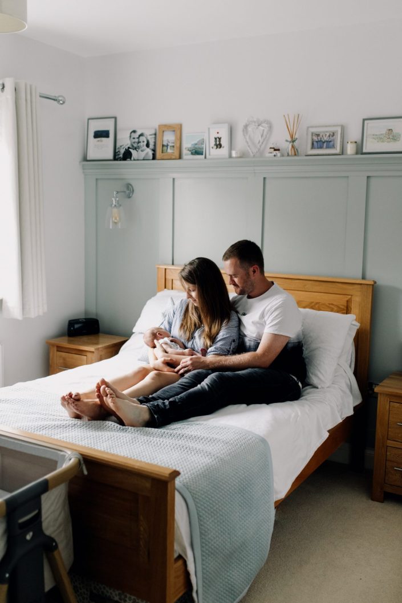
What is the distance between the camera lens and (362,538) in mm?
2543

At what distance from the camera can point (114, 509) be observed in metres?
1.75

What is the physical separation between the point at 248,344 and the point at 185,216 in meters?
1.25

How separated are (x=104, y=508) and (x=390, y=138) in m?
2.39

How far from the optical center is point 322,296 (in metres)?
3.31

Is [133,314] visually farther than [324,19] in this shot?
Yes

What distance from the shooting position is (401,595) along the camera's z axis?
214 centimetres

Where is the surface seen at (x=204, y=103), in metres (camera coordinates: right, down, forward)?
(0.02, -1.24, 3.62)

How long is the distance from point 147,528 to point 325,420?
1188 mm

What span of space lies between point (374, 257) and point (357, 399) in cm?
78

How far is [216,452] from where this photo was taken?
6.34ft

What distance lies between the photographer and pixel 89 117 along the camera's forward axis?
404cm

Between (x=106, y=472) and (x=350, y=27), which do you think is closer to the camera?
(x=106, y=472)

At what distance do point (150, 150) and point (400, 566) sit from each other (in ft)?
9.15

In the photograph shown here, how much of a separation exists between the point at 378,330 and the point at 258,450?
1.44 metres

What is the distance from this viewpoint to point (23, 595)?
154 cm

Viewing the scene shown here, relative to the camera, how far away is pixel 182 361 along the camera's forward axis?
265cm

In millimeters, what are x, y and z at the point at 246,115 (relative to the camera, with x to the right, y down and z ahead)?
(272, -1119, 3498)

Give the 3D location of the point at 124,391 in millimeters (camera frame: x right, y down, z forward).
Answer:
(-333, 391, 2512)

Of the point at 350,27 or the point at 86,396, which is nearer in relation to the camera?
the point at 86,396

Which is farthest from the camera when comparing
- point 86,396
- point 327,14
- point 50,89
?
point 50,89

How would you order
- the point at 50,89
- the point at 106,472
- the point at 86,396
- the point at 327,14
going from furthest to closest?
the point at 50,89 → the point at 327,14 → the point at 86,396 → the point at 106,472

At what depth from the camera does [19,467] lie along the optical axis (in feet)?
6.05
